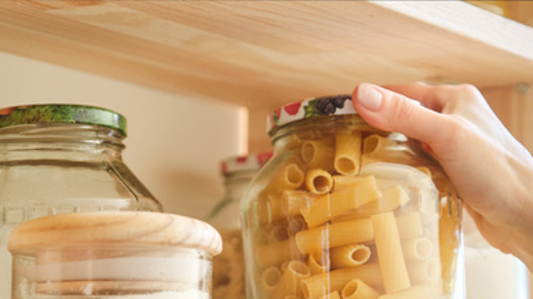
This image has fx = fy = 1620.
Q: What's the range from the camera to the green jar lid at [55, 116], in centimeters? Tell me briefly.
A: 96.0 centimeters or so.
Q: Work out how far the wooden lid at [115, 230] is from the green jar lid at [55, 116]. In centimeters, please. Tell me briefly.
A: 13.4 centimeters
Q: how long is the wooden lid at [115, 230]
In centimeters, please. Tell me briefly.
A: 11.0 centimeters end to end.
